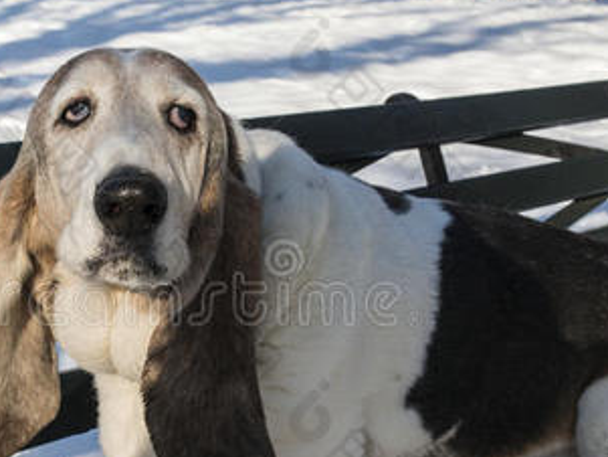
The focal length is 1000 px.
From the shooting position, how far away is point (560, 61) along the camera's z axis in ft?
36.5

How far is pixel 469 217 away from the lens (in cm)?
235

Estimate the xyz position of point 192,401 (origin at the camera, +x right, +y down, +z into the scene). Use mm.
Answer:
(-193, 302, 1724)

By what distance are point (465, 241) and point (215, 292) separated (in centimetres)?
71

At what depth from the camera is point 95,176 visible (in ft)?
5.47

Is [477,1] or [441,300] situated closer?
[441,300]

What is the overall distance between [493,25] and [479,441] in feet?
37.1

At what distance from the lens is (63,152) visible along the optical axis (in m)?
1.78

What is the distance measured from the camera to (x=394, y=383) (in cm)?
209

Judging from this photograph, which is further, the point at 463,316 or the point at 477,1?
the point at 477,1

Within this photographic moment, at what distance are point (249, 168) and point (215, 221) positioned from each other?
0.21 metres

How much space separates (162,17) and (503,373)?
9.96 meters

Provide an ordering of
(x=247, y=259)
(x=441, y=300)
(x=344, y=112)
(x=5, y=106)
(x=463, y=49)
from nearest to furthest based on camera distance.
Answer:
1. (x=247, y=259)
2. (x=441, y=300)
3. (x=344, y=112)
4. (x=5, y=106)
5. (x=463, y=49)

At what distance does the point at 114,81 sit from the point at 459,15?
12.2 metres

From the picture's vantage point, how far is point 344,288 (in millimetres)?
2022

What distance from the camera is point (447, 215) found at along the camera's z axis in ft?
7.65

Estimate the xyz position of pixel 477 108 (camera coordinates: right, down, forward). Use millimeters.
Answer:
(653, -454, 3939)

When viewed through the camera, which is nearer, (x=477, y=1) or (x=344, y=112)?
(x=344, y=112)

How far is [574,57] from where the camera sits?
1130 cm

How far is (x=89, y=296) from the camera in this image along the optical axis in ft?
6.13

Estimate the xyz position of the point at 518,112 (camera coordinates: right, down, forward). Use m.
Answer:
(0.84, -0.46, 4.12)

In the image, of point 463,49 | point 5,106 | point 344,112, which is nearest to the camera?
point 344,112

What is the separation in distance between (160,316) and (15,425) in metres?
0.37
